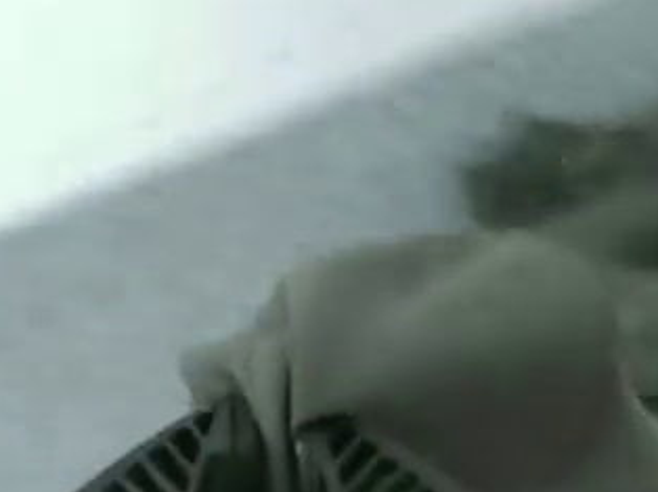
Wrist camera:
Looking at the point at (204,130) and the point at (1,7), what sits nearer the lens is the point at (1,7).
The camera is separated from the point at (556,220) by 351 mm.
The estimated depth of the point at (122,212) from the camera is 414 mm.
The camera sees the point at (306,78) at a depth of 422 mm.
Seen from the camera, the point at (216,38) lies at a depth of 392 mm.
